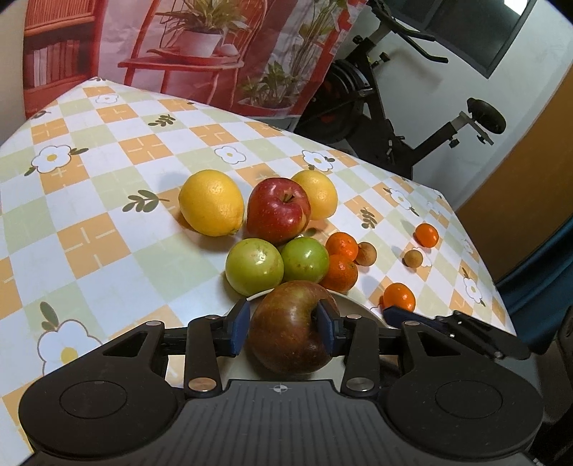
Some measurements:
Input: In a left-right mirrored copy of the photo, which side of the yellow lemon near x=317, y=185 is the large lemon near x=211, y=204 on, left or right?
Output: right
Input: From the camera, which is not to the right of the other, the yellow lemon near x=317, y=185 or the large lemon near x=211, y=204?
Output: the large lemon
